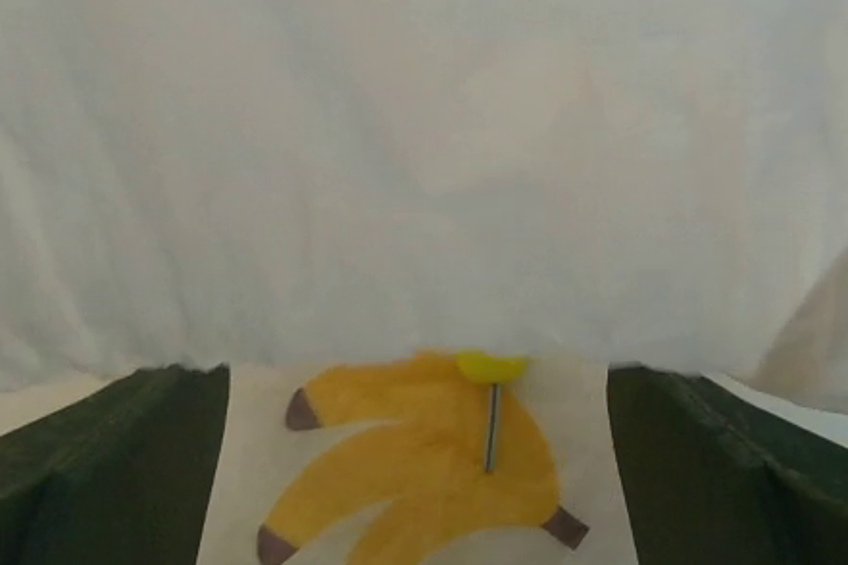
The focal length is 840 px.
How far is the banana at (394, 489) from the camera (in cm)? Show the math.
Real size ≈ 6.0 cm
Edge pixels: (261, 560), (531, 417)
Apparent size = √((531 − 261)² + (560 − 417)²) = 306 px
Distance = focal length × real size / apparent size = 840 × 6.0 / 306 = 16.5 cm
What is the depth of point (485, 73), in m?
0.182
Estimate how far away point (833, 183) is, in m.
0.173
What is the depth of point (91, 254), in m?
0.190
